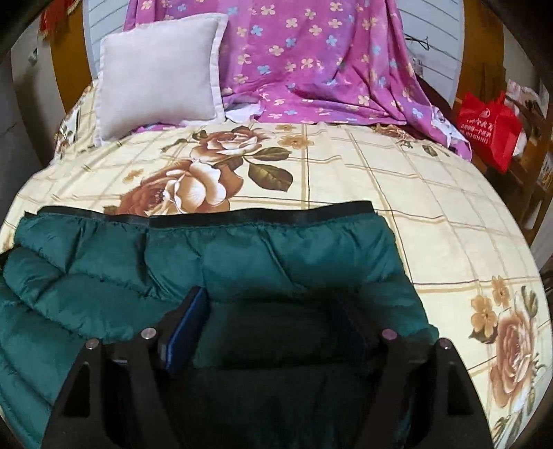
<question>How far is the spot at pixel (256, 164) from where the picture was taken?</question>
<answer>around 28.5 centimeters</answer>
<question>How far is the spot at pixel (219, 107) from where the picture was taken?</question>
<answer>around 49.0 centimeters</answer>
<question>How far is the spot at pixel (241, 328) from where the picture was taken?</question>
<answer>around 12.0 centimeters</answer>
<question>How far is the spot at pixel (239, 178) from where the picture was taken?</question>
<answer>around 26.5 centimeters</answer>
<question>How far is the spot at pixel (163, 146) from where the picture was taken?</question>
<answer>around 34.9 centimeters</answer>
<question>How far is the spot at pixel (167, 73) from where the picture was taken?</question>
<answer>around 38.4 centimeters</answer>
